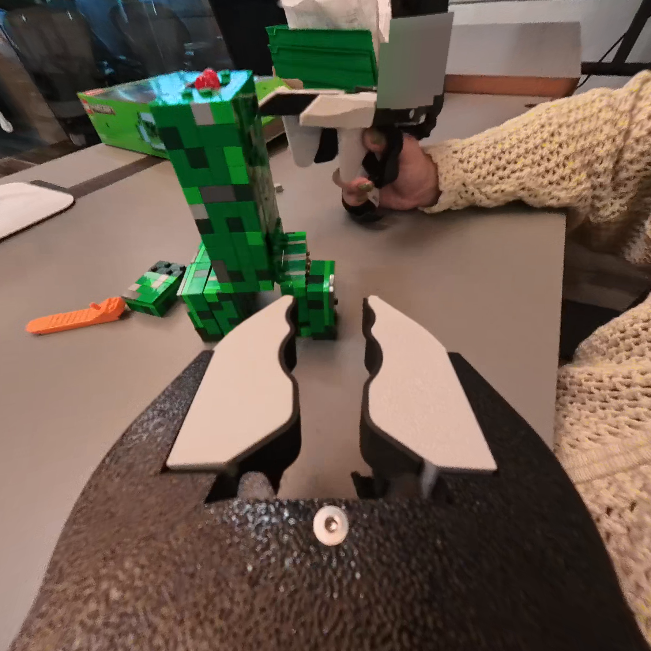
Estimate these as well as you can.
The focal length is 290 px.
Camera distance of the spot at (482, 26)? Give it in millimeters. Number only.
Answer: 1247
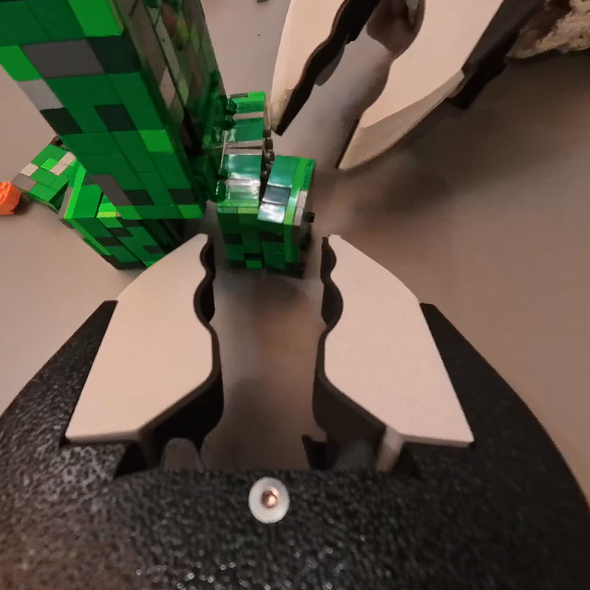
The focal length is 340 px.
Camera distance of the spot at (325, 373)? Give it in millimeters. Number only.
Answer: 76
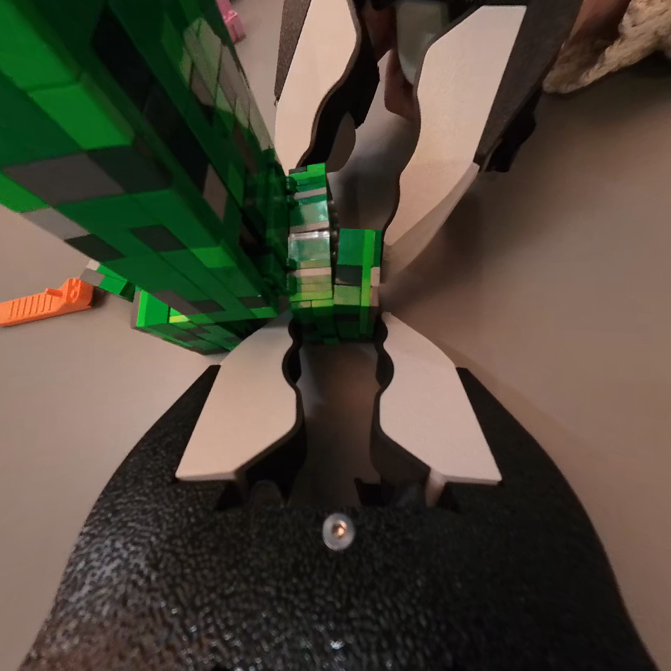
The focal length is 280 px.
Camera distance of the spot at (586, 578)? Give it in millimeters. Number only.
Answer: 47
